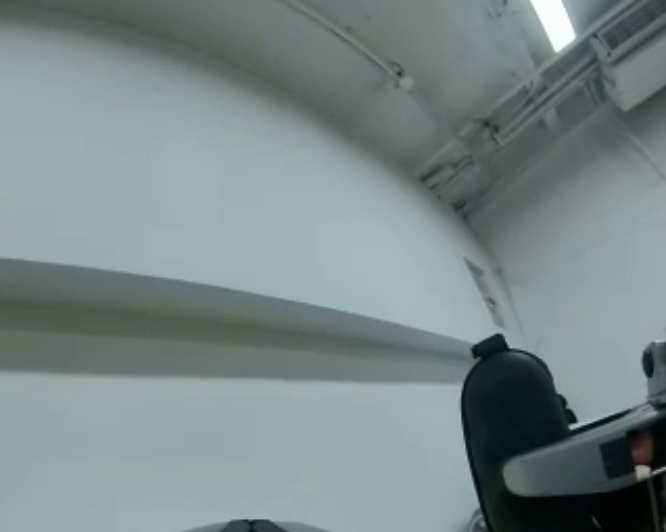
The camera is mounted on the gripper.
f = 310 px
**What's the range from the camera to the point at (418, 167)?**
Estimated at 3.185 m.

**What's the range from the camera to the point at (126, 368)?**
Estimated at 0.552 m.

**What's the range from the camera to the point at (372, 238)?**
Estimated at 1.526 m.

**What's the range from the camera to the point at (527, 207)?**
Estimated at 3.490 m.

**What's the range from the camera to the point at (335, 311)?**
Estimated at 1.004 m.

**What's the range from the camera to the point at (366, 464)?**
Estimated at 0.873 m.

